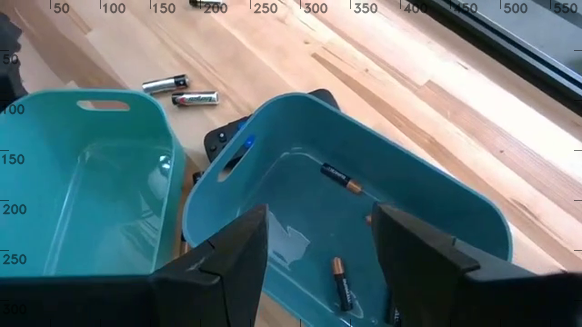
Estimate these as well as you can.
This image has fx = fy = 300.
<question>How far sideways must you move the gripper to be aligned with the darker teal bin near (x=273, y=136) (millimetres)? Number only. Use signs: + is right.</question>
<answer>-31</answer>
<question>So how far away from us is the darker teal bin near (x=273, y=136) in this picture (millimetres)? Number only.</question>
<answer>268</answer>
